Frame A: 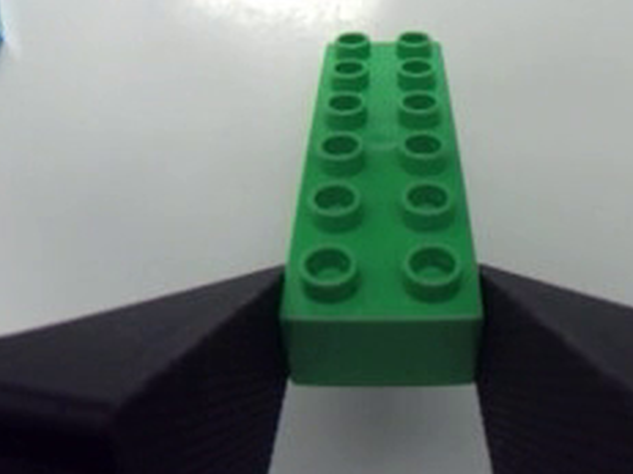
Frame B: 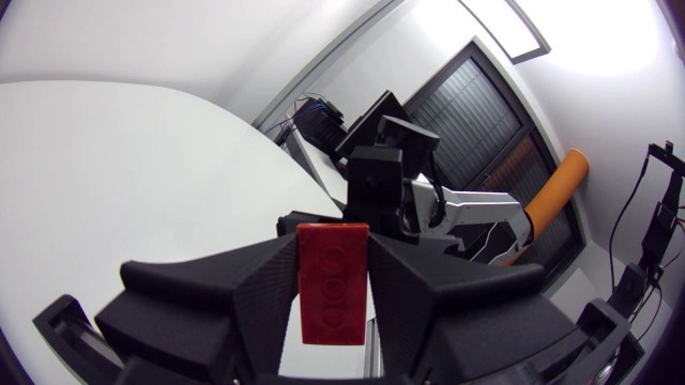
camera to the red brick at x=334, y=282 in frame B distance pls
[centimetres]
~9.9 centimeters.
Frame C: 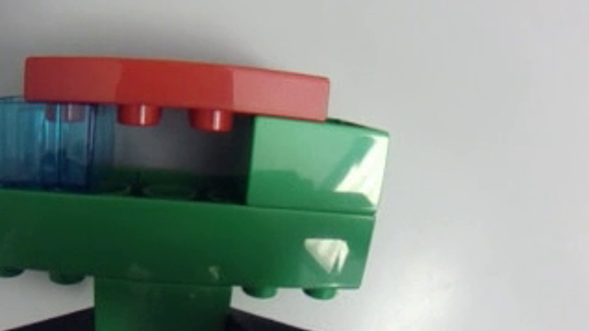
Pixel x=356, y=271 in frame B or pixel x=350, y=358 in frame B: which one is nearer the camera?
Pixel x=356, y=271 in frame B.
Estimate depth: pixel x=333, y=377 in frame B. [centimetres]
~31.8 centimeters.
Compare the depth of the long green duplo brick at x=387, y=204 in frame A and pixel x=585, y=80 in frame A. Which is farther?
Pixel x=585, y=80 in frame A.
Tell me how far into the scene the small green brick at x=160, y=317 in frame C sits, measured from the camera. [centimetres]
~9.1 centimeters.
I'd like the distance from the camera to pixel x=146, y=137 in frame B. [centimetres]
~39.5 centimeters.
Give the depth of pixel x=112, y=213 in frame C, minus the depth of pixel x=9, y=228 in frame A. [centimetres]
-8.2 centimeters.
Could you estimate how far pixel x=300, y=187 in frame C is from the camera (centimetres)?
~9.3 centimeters.
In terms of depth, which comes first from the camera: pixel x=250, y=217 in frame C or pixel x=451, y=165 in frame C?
Pixel x=250, y=217 in frame C.
